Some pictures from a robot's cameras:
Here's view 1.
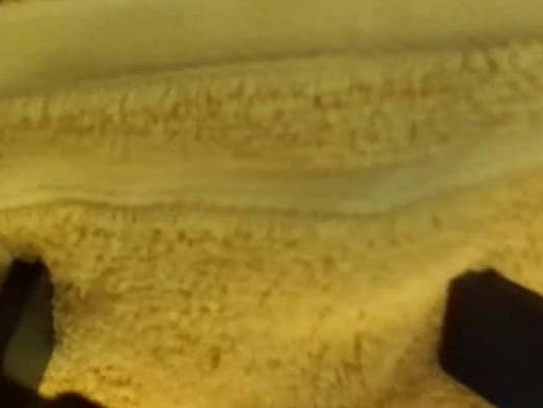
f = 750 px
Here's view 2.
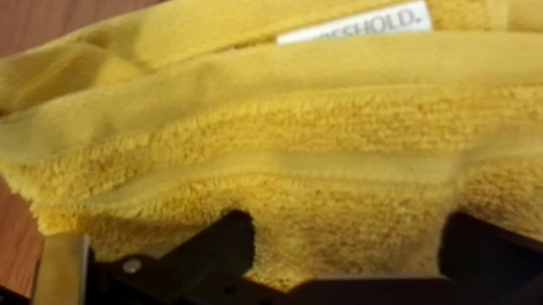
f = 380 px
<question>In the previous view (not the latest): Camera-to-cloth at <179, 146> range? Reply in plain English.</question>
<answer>The cloth at <179, 146> sits about 13.9 centimeters away.</answer>
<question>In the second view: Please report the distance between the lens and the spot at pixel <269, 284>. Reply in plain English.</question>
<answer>Somewhere near 8.5 centimeters.</answer>
